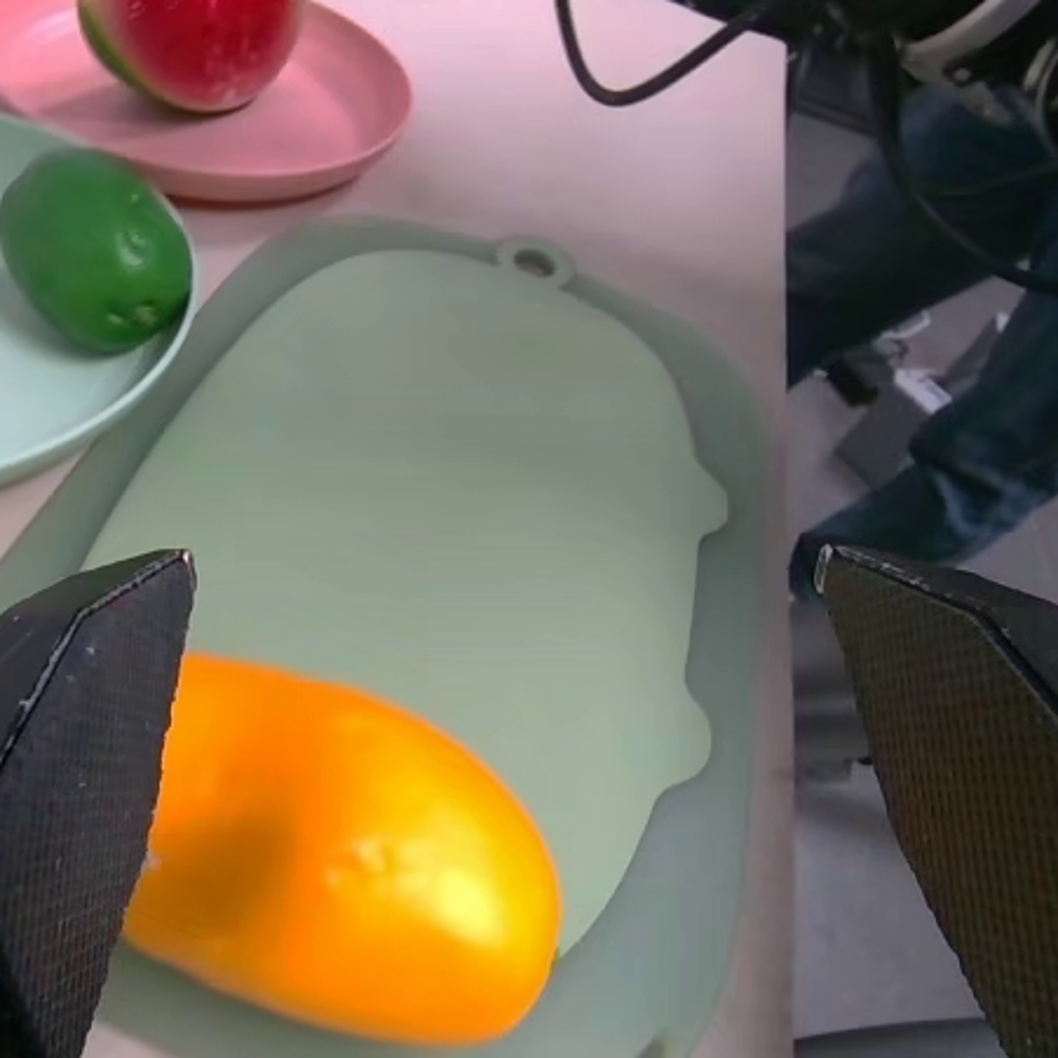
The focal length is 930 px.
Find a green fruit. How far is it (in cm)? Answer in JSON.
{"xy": [95, 249], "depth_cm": 25.7}
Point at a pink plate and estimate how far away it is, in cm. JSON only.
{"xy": [336, 109], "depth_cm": 39.2}
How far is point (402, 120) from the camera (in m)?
0.373
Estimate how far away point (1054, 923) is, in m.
0.065
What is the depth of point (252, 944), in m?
0.143
